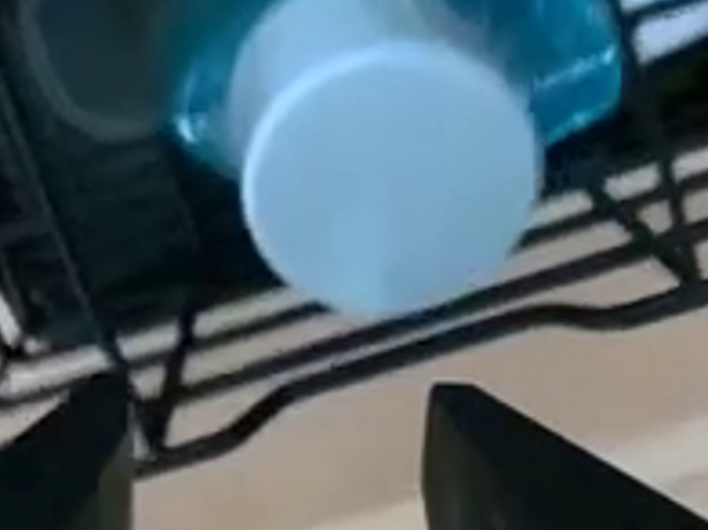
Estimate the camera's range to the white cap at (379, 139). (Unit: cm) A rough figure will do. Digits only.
9

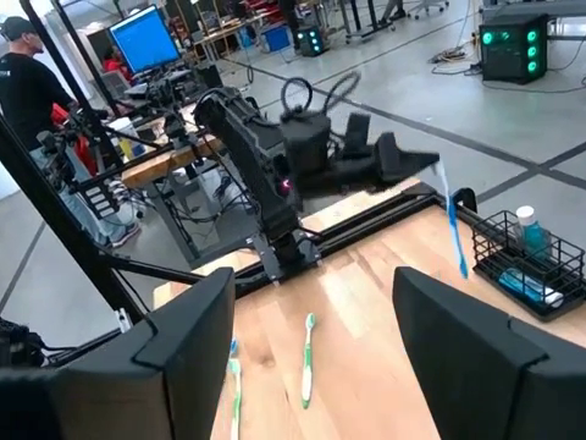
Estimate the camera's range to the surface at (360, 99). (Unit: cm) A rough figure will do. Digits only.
436

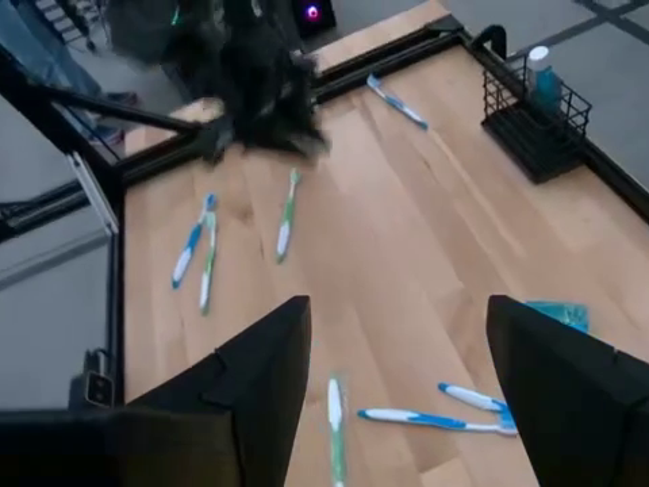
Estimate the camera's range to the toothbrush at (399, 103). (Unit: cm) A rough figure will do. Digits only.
78

